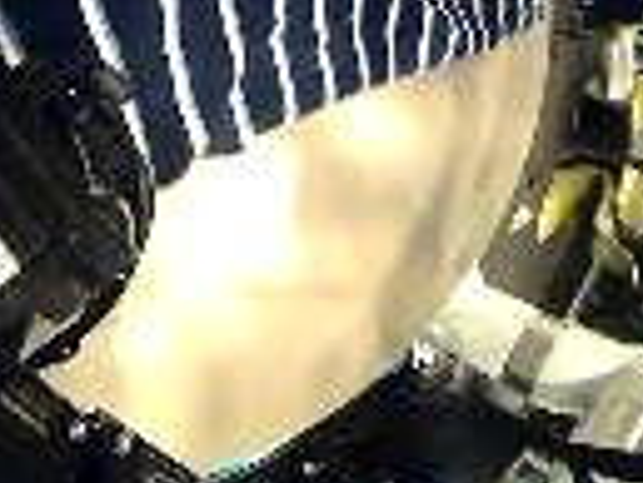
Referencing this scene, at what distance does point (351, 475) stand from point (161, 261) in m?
0.39

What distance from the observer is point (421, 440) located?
0.52 m

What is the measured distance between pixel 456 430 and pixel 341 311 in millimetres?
359

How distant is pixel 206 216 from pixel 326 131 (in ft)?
0.28

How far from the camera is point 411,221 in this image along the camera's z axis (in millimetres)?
306

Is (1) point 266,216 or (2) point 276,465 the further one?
(2) point 276,465

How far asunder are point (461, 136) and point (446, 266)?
12.0 cm

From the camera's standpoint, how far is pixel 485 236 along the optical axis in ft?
1.33

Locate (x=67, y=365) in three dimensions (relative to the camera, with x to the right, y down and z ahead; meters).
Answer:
(-0.129, 0.076, 0.174)

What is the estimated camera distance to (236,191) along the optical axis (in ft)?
0.64

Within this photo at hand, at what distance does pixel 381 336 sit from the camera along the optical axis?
0.34 m

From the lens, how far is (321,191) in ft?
0.77

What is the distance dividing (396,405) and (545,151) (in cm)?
238.5

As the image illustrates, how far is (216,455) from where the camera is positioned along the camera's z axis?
0.915ft

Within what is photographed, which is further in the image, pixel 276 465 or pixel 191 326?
pixel 276 465

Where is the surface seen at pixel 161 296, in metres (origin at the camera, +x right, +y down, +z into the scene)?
(-0.083, 0.032, 0.193)

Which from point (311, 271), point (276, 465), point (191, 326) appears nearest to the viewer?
point (191, 326)

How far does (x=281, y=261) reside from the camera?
0.23 m

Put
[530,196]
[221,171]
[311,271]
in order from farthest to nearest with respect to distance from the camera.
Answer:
[530,196]
[311,271]
[221,171]

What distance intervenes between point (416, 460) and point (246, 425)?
0.31 m

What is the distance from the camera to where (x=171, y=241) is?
0.603 feet

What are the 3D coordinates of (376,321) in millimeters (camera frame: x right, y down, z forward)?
(46, 66, 326)
